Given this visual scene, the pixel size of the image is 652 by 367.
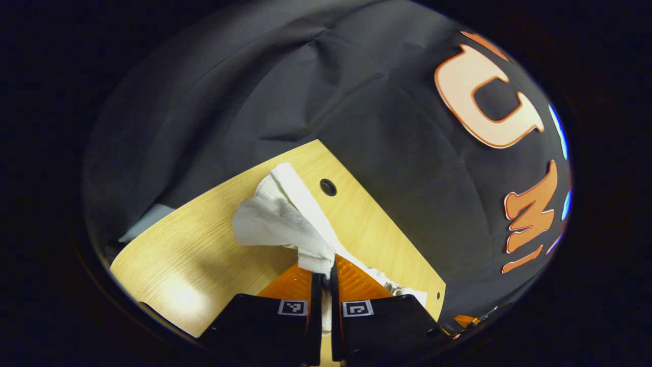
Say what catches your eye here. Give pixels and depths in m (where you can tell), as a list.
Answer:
- trousers (286,225)
- light wooden table (204,239): 0.178 m

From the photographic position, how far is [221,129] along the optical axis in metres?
0.35

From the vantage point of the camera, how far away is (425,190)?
1.414 feet

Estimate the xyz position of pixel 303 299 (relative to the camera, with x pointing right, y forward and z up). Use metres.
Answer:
(-0.012, 0.066, -0.068)

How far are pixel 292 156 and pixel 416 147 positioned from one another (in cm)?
33.6

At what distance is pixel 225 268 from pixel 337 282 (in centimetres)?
18.3

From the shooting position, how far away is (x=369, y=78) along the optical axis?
313 mm

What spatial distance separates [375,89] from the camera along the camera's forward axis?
334mm

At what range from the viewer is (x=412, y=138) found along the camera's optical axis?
0.37 metres

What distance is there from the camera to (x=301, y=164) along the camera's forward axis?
420 mm

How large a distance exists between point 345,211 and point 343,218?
0.03m

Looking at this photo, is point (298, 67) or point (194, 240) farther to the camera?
point (298, 67)

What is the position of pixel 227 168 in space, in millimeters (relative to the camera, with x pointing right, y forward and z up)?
(-316, 454, 66)

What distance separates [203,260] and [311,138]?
1.594ft

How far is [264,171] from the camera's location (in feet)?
1.08

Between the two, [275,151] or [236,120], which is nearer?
[236,120]

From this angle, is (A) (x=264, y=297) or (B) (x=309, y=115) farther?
(B) (x=309, y=115)

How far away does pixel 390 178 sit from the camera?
479mm
